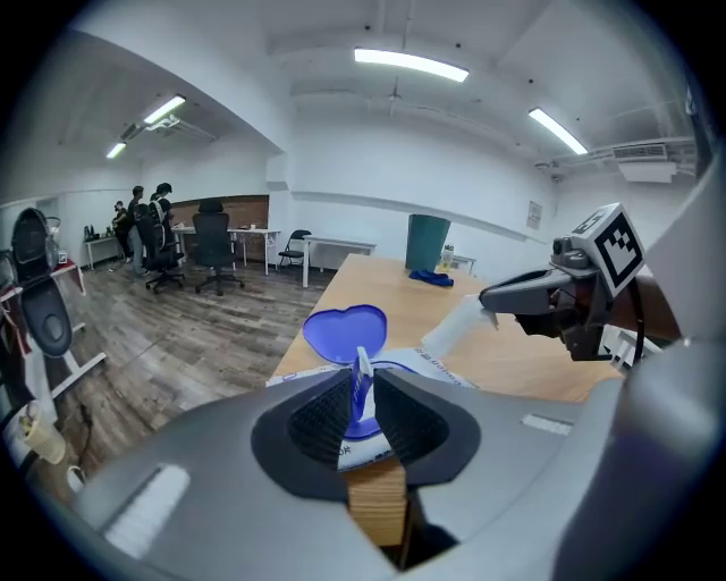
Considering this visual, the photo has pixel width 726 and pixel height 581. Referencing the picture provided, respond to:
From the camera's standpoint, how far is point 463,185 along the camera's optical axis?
8.577ft

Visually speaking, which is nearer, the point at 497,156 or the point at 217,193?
the point at 497,156

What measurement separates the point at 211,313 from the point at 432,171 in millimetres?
3806

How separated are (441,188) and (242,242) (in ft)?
13.144

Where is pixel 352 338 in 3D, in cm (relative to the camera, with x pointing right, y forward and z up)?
(-1.3, 20.2, -6.5)

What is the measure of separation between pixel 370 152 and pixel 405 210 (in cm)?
119.7

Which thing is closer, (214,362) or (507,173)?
(214,362)

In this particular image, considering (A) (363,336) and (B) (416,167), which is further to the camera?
(B) (416,167)

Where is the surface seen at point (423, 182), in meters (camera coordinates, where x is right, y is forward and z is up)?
(1.069, 2.648, 1.815)

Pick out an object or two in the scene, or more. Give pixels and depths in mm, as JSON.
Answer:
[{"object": "white wet wipe", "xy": [454, 328], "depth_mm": 199}]

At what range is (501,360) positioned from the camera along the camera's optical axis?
9.77 inches

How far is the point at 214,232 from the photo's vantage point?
1851mm

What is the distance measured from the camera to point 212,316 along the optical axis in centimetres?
139.0

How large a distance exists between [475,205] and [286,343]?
367.9 cm

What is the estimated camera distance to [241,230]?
8.506 feet

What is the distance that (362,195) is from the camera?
109.41 inches

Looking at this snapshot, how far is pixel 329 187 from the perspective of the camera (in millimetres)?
2745

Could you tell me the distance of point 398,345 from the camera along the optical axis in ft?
0.899
